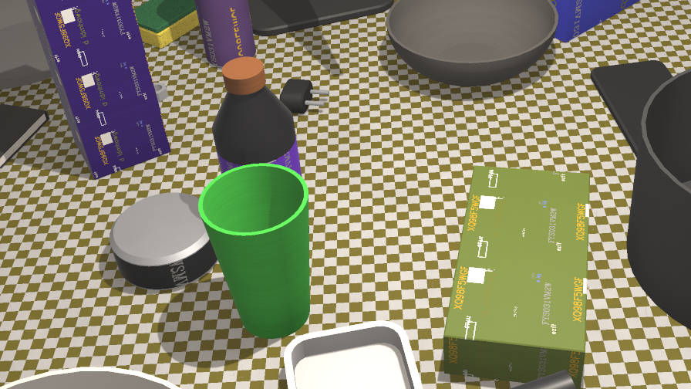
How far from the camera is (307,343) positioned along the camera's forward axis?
635mm

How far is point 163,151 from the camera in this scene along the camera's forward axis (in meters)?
0.844

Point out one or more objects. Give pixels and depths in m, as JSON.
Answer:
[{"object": "can", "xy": [162, 242], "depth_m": 0.701}, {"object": "charger", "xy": [300, 95], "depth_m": 0.864}, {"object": "bowl", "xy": [471, 38], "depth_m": 0.950}, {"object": "cup", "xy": [266, 255], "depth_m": 0.598}]

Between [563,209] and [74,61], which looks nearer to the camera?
[563,209]

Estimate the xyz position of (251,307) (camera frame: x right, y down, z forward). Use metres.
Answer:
(-0.067, 0.080, 0.640)

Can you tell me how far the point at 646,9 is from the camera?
975mm

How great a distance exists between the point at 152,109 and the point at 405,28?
0.279m

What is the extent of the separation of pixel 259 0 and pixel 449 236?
442mm

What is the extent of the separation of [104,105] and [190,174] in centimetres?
9.7

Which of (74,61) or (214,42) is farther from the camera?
(214,42)

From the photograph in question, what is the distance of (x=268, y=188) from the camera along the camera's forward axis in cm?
64.7

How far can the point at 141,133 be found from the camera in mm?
822

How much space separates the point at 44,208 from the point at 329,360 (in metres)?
0.318

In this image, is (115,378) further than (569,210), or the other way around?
(569,210)

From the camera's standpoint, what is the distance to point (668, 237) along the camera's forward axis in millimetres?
614

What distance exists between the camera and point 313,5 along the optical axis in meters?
1.023

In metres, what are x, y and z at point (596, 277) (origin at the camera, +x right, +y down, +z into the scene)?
(0.189, 0.062, 0.683)

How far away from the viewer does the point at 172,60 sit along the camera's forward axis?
3.199 feet
